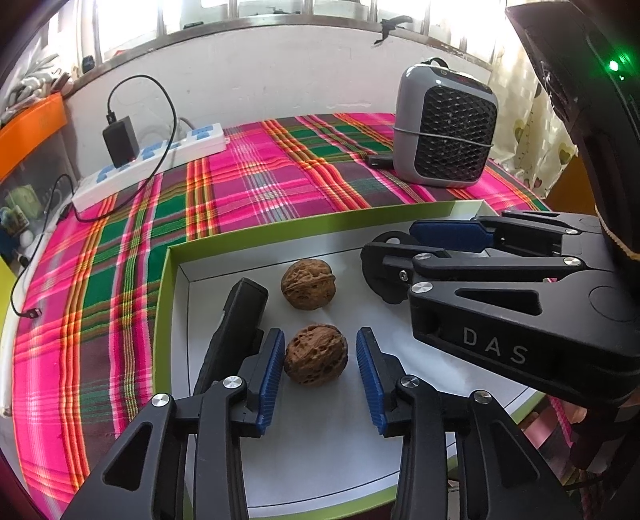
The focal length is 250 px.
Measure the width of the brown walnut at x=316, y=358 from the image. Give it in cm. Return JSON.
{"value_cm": 2.9}

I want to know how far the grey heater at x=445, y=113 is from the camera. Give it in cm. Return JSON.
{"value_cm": 17.0}

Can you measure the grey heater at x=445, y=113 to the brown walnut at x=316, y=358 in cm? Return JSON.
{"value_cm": 22.7}

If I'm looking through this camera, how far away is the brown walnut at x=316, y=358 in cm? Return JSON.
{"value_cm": 10.2}

